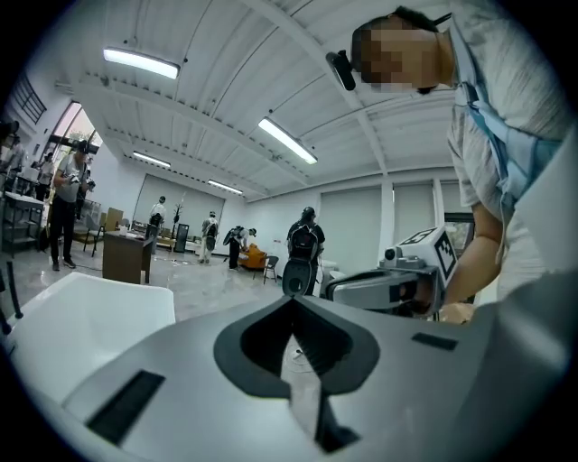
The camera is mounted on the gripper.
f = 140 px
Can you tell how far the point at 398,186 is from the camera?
2.25 m

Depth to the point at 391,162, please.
2.10 m

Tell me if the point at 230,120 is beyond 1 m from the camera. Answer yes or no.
yes

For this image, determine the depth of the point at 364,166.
2.50 m

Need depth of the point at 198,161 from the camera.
3.12 m

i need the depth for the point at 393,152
1.90 m

